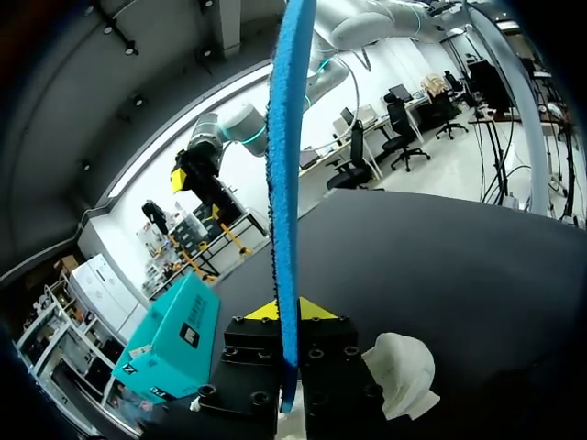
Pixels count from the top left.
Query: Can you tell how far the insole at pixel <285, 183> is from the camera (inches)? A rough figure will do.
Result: Around 2 in.
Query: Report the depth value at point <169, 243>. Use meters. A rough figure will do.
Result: Around 2.90 m.
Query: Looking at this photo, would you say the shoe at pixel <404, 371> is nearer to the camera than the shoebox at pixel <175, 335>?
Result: Yes.
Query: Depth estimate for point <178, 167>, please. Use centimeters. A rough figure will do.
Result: Around 29 cm.
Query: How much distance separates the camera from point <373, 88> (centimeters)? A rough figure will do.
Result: Around 307 cm.
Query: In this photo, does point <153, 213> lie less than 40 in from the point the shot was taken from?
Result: No.
